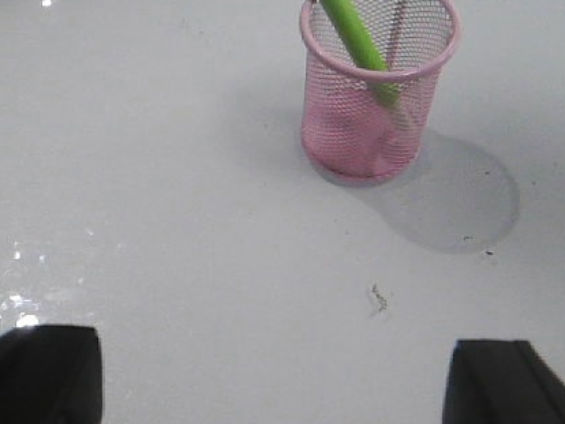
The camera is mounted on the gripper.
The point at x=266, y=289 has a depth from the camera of 392 millimetres.
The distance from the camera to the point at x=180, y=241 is 411 millimetres.
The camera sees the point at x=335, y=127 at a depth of 403 millimetres.
